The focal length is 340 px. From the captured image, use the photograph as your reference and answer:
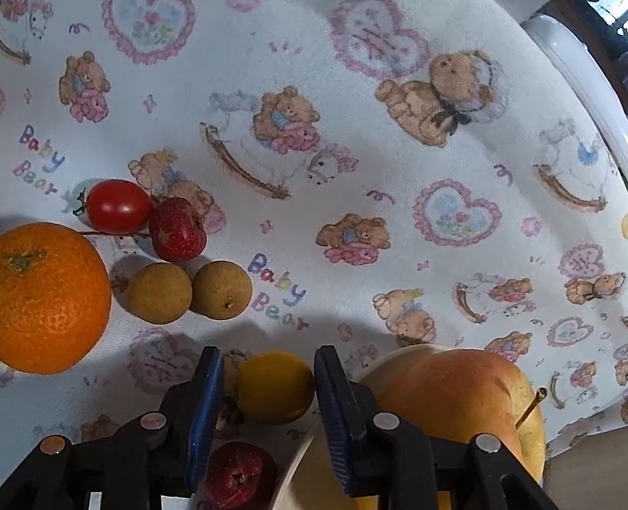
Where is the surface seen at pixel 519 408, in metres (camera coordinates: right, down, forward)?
(0.074, 0.052, 0.096)

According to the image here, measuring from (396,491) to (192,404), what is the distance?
0.187 ft

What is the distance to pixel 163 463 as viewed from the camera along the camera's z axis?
0.06 metres

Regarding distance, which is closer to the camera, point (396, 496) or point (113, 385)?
point (396, 496)

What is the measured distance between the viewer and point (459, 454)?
7.0 centimetres

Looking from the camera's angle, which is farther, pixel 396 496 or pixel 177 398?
pixel 177 398

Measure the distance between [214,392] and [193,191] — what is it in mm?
61

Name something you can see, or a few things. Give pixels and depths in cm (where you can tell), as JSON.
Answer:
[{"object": "dark red fruit", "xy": [240, 476], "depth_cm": 8.8}, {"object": "apple", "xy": [454, 394]}, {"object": "red berry", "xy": [177, 229], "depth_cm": 9.0}, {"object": "small yellow fruit", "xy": [275, 386], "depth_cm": 10.1}, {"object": "cherry tomato", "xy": [119, 207], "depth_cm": 8.6}]

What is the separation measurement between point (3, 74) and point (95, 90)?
45mm

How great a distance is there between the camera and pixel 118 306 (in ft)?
0.30

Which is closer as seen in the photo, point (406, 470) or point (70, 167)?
point (406, 470)

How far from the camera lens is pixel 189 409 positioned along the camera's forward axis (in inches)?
3.15

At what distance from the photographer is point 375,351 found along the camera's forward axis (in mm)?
135

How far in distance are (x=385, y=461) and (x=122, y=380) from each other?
0.07 m

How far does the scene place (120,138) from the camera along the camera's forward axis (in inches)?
3.50

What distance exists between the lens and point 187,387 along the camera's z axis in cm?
8.8

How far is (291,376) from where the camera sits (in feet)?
0.34

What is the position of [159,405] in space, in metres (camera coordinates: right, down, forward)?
(-0.044, 0.044, 0.086)
